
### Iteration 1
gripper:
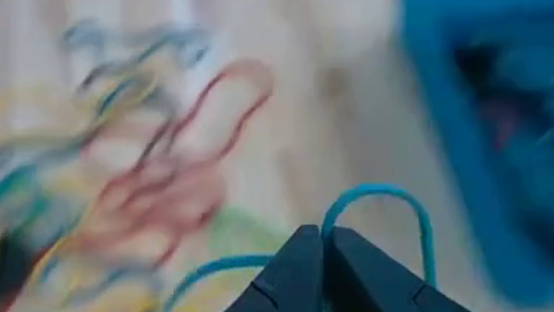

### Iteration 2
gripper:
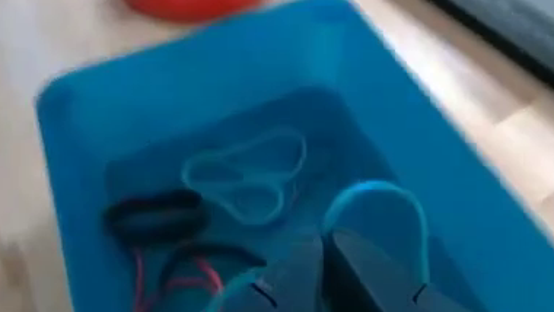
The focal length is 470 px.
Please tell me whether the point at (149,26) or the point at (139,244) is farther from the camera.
the point at (149,26)
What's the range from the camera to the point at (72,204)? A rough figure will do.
approximately 23 centimeters
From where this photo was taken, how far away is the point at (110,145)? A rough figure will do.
approximately 30 centimeters
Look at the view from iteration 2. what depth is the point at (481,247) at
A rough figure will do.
approximately 23 centimeters
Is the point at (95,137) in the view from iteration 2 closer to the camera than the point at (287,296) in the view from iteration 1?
no
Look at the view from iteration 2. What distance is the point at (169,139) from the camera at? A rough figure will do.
approximately 32 centimeters
